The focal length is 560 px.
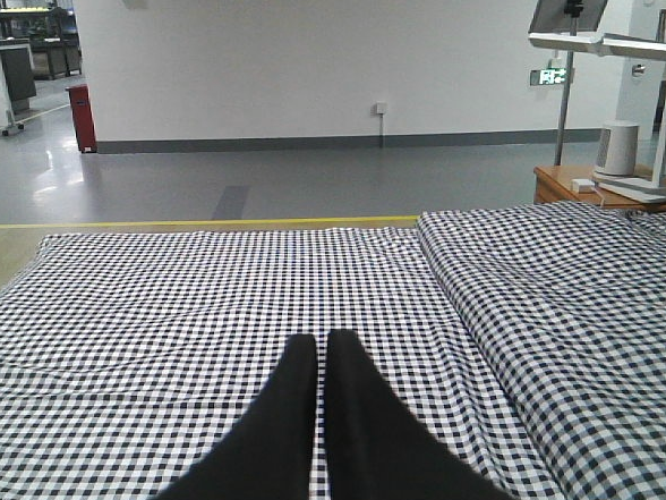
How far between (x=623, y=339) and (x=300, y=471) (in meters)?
0.913

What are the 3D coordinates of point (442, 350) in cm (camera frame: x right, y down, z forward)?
(18.6, 17.2, 97.2)

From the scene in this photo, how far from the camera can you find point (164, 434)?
0.787 meters

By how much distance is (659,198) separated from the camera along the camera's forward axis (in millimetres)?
1716

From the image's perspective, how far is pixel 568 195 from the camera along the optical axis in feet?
6.094

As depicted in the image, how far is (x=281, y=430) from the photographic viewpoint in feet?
0.264

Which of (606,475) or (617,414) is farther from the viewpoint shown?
(617,414)

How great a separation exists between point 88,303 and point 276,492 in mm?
1201

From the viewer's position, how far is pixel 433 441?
7.7 centimetres

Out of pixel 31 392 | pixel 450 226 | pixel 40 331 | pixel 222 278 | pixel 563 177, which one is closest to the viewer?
pixel 31 392

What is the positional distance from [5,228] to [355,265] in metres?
2.546

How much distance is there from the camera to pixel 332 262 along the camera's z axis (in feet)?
4.371

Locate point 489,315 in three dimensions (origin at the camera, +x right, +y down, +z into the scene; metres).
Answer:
(0.269, 0.113, 0.978)

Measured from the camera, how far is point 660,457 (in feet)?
2.071

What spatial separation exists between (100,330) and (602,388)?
33.13 inches

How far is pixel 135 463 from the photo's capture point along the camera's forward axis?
0.737m

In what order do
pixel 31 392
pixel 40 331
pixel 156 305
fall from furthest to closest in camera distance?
1. pixel 156 305
2. pixel 40 331
3. pixel 31 392

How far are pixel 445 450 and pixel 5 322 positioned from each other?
1204 mm

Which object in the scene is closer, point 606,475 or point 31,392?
point 606,475

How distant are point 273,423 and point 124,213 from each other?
3.490 meters

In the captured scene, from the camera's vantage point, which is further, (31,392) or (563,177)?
(563,177)

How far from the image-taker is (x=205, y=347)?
0.995 meters

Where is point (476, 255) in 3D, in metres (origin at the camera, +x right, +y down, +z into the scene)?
(0.310, 0.012, 1.228)
